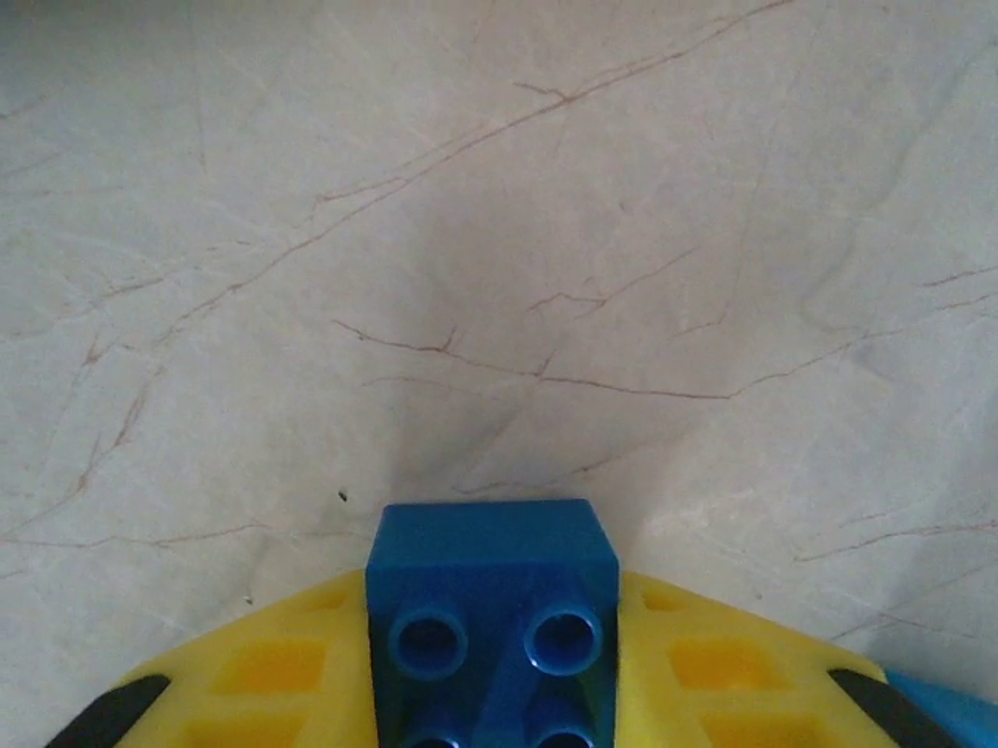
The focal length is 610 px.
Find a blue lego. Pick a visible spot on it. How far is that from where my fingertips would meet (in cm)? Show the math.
Where the fingertips would meet: pixel (495, 607), depth ≈ 9.3 cm
Blue lego: pixel (493, 599), depth ≈ 7.4 cm
Ahead = object depth − fingertip depth = 7.4 − 9.3 = -1.9 cm
Right of the fingertips ≈ 0.0 cm
Down from the fingertips ≈ -0.8 cm
Total distance = √(ahead² + right² + down²) = √((-1.9)² + 0.0² + (-0.8)²) = 2.1 cm
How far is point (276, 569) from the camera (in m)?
0.093
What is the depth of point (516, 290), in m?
0.090
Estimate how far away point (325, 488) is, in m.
0.092
